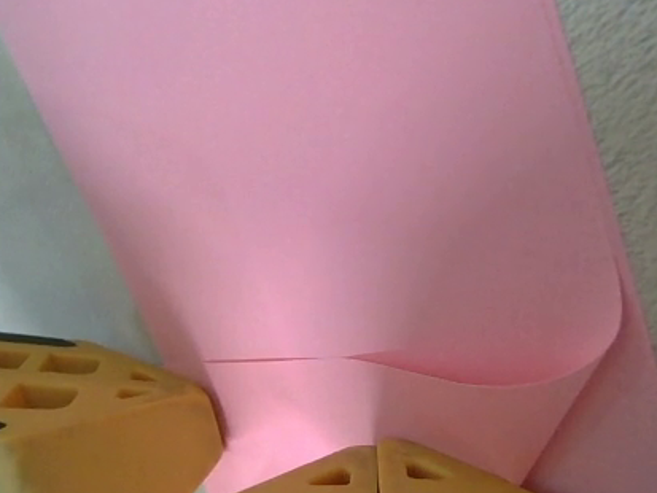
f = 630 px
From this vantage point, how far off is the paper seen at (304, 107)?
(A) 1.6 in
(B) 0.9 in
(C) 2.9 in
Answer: (C) 2.9 in
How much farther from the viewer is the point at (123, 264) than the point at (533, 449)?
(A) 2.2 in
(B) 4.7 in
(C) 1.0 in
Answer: (A) 2.2 in
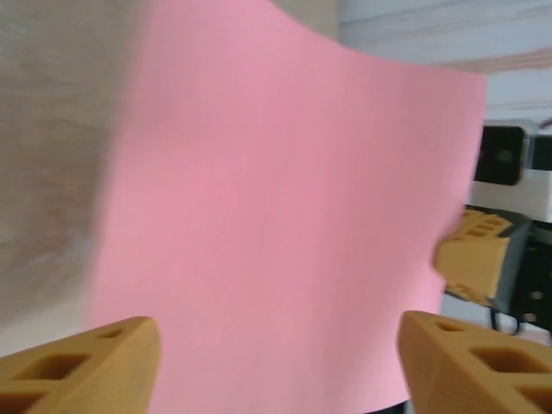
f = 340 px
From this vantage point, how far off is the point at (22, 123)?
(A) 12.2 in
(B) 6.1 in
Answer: (B) 6.1 in
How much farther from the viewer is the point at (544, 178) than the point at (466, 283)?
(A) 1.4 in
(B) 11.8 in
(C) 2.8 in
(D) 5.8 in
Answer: (A) 1.4 in
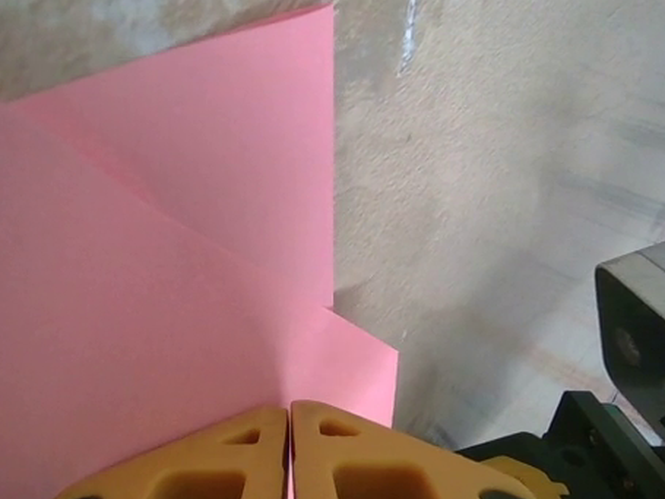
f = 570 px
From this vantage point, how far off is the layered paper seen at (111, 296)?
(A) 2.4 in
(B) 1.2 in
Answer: (A) 2.4 in
